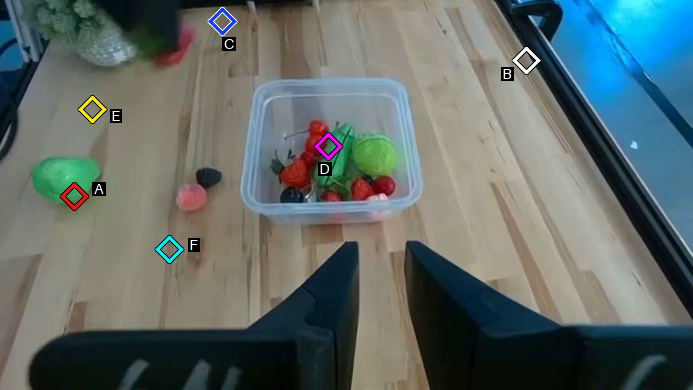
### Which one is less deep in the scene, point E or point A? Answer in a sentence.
Between point E and point A, the lens is nearest to point A.

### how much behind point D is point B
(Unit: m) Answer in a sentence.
The range offset of point B beyond point D is 0.133 m.

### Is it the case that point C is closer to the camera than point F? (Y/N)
N.

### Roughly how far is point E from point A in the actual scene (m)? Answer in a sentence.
The direct distance between point E and point A works out to 0.158 m.

